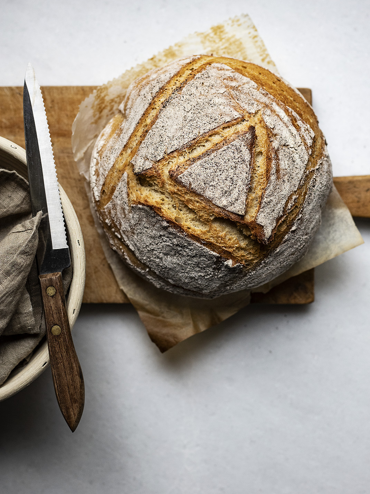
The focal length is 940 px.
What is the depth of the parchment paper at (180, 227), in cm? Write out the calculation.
Opposite edges: (141, 64), (268, 291)
Actual span parallel to the image plane ~ 24.6 cm
Span in pixels = sqrt((268 - 141)**2 + (291 - 64)**2) = 260 px
Distance = focal length * actual span / span in pixels = 940 * 24.6 / 260 = 88.9 cm
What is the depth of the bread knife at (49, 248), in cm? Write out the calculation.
Opposite edges: (33, 69), (72, 430)
Actual span parallel to the image plane ~ 30.4 cm
Span in pixels = sqrt((72 - 33)**2 + (430 - 69)**2) = 363 px
Distance = focal length * actual span / span in pixels = 940 * 30.4 / 363 = 78.7 cm
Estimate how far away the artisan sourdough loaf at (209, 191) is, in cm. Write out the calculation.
Opposite edges: (209, 55), (211, 298)
Actual span parallel to the image plane ~ 20.7 cm
Span in pixels = sqrt((211 - 209)**2 + (298 - 55)**2) = 243 px
Distance = focal length * actual span / span in pixels = 940 * 20.7 / 243 = 80.1 cm
